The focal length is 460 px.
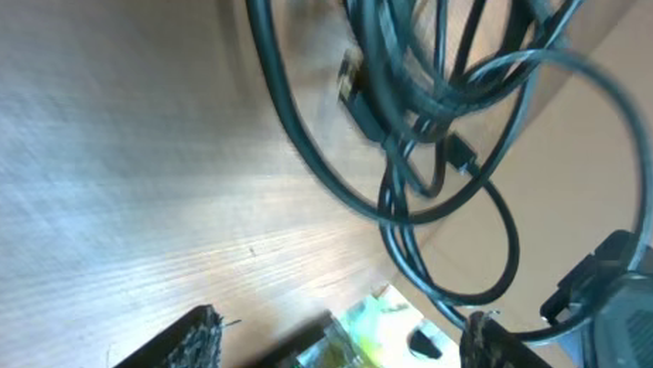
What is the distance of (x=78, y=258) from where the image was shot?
0.166m

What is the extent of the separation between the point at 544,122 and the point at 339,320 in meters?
0.539

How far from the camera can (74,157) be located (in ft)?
0.434

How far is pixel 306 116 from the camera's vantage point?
0.696 feet

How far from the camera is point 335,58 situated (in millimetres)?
195

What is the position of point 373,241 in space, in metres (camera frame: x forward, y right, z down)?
(0.542, 0.056, 0.067)

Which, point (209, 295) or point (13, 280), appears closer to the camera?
point (13, 280)

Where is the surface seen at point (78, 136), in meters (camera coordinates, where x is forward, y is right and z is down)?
(0.128, -0.068, -0.013)

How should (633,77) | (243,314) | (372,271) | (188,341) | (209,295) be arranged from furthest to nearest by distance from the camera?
(633,77)
(372,271)
(243,314)
(209,295)
(188,341)

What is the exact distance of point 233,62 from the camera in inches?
5.98

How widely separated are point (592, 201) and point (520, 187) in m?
0.129

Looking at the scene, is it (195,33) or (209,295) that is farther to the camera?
(209,295)

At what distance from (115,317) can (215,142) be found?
0.103 m

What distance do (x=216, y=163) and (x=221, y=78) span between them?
0.145ft

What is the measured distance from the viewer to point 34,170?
0.126 m

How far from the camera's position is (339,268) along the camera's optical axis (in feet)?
1.645

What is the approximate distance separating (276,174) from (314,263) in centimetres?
19.4

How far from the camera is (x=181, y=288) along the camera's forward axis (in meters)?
0.246

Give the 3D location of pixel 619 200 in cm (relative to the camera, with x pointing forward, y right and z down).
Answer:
(80.4, 53.2, 3.0)

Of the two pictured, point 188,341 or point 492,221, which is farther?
point 492,221

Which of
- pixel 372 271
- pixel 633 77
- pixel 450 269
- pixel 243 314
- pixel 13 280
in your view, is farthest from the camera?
pixel 450 269

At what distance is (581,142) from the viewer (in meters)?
0.836

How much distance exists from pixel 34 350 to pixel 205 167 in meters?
0.099
